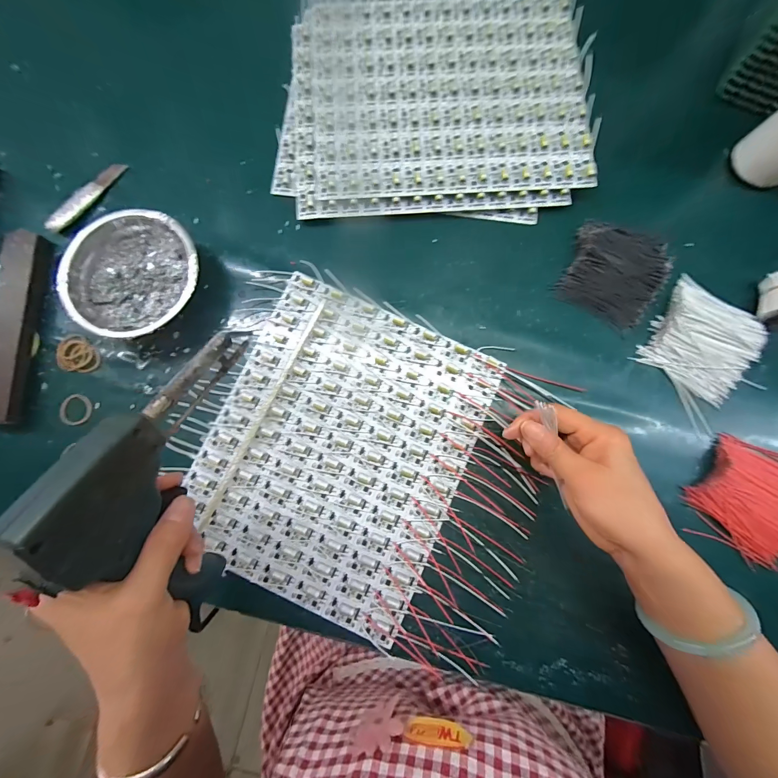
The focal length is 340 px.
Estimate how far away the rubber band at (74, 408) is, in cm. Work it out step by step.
Edge pixels: (58, 410), (93, 410)
True size ≈ 3.5 cm
Size in pixels = 93 - 58 = 35 px
Depth = focal length · true size / size in pixels = 340 · 3.5 / 35 = 34.0 cm
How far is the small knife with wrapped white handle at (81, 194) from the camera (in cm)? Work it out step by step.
Edge pixels: (48, 231), (121, 164)
True size ≈ 10.8 cm
Size in pixels = √((121 - 48)² + (231 - 164)²) = 99 px
Depth = focal length · true size / size in pixels = 340 · 10.8 / 99 = 37.1 cm
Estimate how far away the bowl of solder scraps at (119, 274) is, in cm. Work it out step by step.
Edge pixels: (56, 273), (199, 273)
True size ≈ 14.5 cm
Size in pixels = 199 - 56 = 143 px
Depth = focal length · true size / size in pixels = 340 · 14.5 / 143 = 34.5 cm
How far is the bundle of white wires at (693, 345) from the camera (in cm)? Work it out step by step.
Edge pixels: (760, 321), (693, 428)
True size ≈ 12.8 cm
Size in pixels = √((760 - 693)² + (428 - 321)²) = 126 px
Depth = focal length · true size / size in pixels = 340 · 12.8 / 126 = 34.5 cm
